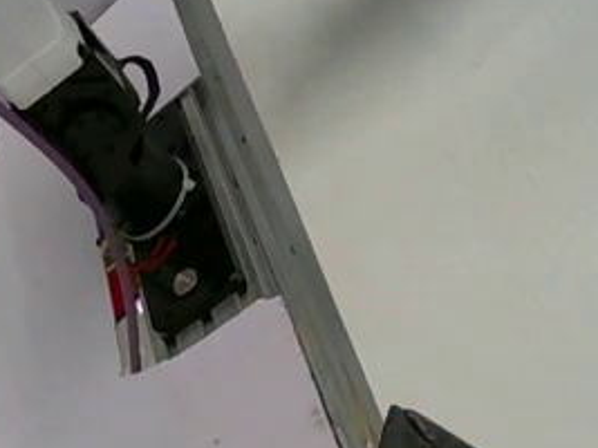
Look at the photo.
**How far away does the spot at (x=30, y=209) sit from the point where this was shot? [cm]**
74.8 centimeters

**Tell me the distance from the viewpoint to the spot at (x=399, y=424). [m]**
0.140 meters

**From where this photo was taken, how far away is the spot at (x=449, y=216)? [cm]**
48.8 centimeters

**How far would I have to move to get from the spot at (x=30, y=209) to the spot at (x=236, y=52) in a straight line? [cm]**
22.6 centimeters

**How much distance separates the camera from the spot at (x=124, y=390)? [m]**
0.561 meters

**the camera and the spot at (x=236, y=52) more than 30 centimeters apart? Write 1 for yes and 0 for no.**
1

